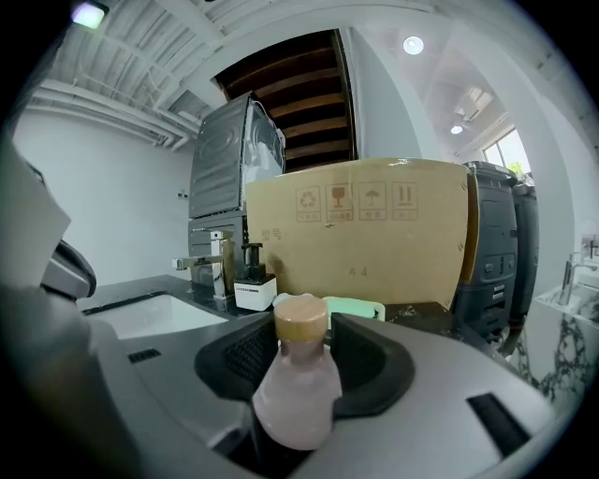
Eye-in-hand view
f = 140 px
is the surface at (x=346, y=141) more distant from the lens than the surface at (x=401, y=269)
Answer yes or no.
Yes
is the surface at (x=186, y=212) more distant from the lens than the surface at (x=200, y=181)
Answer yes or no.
Yes
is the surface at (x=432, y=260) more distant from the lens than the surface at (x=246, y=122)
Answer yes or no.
No
